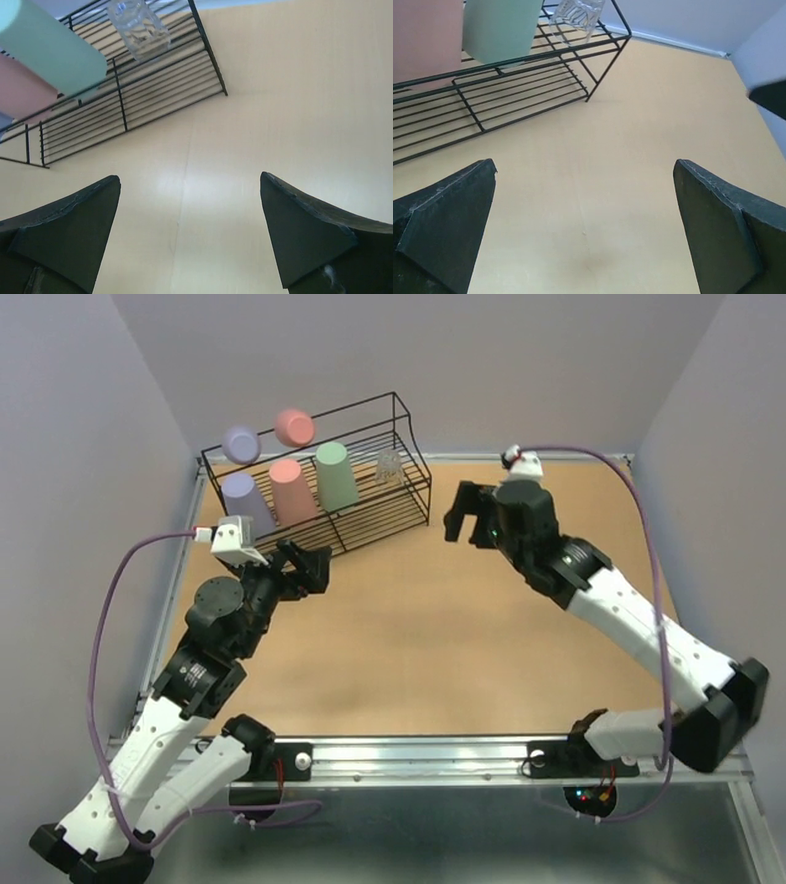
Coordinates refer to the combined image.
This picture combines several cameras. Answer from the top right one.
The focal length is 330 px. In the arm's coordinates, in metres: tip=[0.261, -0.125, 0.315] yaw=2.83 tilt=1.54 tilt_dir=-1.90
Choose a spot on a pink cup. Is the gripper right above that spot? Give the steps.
Pink cup: at (415, 0)
Going straight down, the gripper lands at: (475, 292)
Offset right in the picture ≈ -0.115 m
Offset up in the picture ≈ 0.148 m
Picture right, in the arm's axes = (cos(yaw), sin(yaw)) = (cos(2.83), sin(2.83)) = (-0.952, 0.307)
Picture up, in the arm's axes = (-sin(yaw), cos(yaw)) = (-0.307, -0.952)
Move = offset right · picture right + offset up · picture up = -0.115 · (-0.952, 0.307) + 0.148 · (-0.307, -0.952) = (0.064, -0.176) m
Target = tip + move = (0.261, -0.125) + (0.064, -0.176) = (0.325, -0.301) m
Length of the move = √(0.064² + (-0.176)²) = 0.187 m
Lined up (within 0.02 m)? 0.187 ≥ 0.02, so no
